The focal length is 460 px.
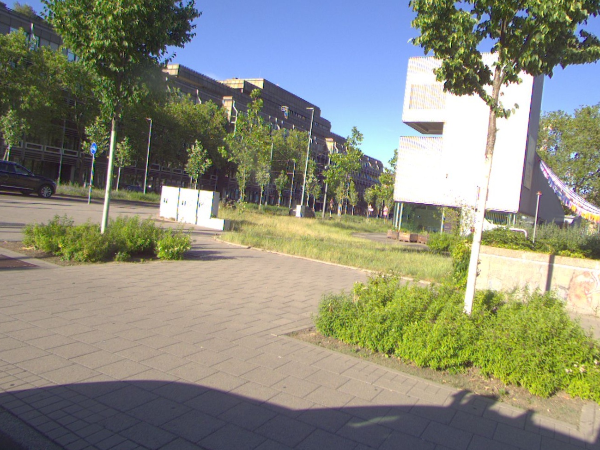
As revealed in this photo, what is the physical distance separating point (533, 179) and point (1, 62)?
182 ft

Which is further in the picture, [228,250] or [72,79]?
[72,79]

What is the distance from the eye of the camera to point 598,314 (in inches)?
291

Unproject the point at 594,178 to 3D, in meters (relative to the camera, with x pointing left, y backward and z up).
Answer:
(-45.68, -66.07, 6.92)

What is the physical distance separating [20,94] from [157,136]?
2603 cm

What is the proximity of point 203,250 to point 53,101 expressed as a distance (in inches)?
2142

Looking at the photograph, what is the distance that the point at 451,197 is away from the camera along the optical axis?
32643 millimetres

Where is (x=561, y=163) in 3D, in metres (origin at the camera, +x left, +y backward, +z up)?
(-42.88, -70.36, 9.69)

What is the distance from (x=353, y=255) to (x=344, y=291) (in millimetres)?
3949

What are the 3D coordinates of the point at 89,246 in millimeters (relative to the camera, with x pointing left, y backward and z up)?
(3406, -7918, -338)

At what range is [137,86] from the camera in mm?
9243

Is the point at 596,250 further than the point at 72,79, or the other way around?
the point at 72,79

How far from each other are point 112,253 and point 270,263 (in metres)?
2.97

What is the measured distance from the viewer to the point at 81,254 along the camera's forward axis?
7.97 metres

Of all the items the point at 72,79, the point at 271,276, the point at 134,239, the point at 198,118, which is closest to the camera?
the point at 271,276

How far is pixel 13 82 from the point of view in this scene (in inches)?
2111

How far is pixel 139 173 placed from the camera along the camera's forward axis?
264 feet

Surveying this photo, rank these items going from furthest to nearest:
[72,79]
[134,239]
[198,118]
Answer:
[198,118]
[72,79]
[134,239]

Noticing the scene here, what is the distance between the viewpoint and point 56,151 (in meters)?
69.5

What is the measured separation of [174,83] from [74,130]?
2699 inches

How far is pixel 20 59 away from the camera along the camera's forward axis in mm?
53197

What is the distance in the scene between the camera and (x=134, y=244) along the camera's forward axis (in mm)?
8863

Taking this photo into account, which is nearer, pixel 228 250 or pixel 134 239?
pixel 134 239
